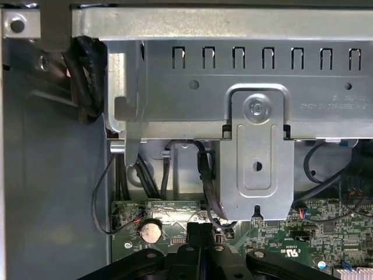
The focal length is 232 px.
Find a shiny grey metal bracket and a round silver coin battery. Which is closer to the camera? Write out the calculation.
Shiny grey metal bracket: pixel (256, 169), depth ≈ 14.8 cm
Round silver coin battery: pixel (152, 231), depth ≈ 22.4 cm
Compare the depths: 14.8 < 22.4
Answer: shiny grey metal bracket
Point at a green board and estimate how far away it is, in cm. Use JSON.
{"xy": [326, 234], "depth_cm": 23.4}
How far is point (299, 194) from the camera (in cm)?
22.4
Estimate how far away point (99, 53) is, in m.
0.108
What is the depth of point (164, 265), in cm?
10.5
